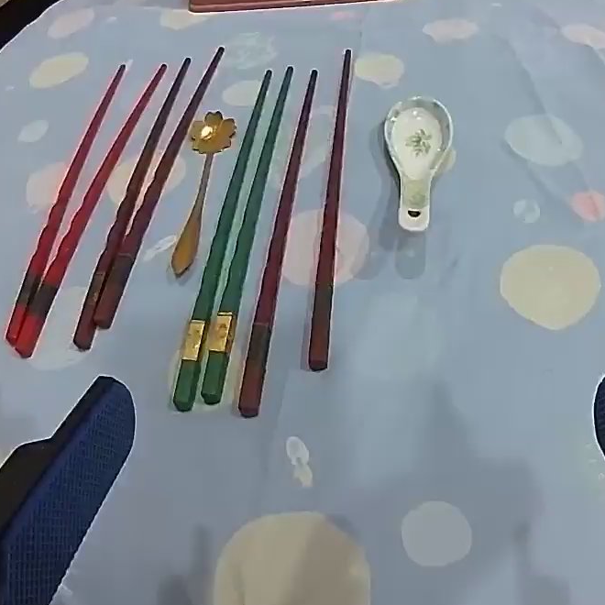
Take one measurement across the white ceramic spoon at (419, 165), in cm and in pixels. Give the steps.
True span ≈ 3.0 cm
Edge pixels: (391, 165), (447, 165)
Span in pixels = 447 − 391 = 56 px
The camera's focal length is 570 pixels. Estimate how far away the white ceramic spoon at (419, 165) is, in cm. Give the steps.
Distance = focal length × true span ÷ span in pixels = 570 × 3.0 ÷ 56 = 30.5 cm
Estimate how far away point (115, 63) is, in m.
0.40
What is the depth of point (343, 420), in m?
0.20
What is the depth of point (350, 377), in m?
0.22
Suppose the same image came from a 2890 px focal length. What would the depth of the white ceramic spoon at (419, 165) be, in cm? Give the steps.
Distance = focal length × true span ÷ span in pixels = 2890 × 3.0 ÷ 56 = 154.8 cm
